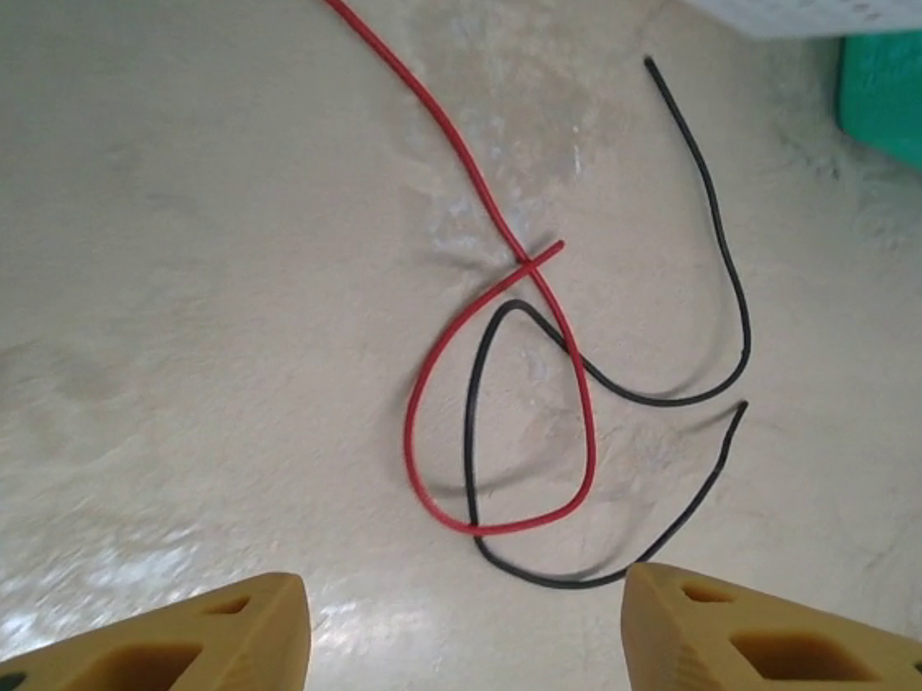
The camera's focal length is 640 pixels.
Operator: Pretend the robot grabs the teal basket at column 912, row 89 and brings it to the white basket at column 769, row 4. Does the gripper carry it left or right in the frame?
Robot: Left
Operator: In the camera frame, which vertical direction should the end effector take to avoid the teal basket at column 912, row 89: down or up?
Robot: Down
